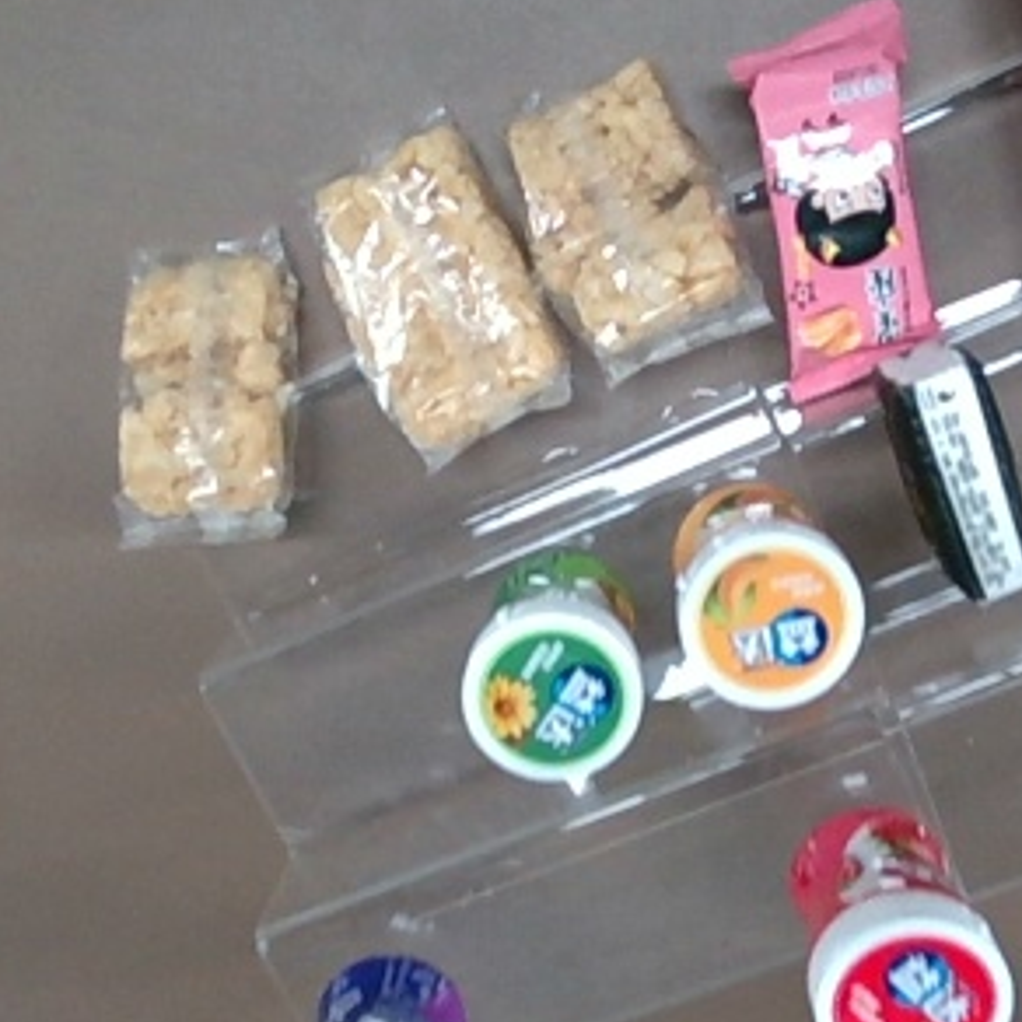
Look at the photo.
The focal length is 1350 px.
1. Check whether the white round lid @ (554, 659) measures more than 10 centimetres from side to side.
nope
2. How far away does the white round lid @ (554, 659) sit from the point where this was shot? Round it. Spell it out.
forty centimetres
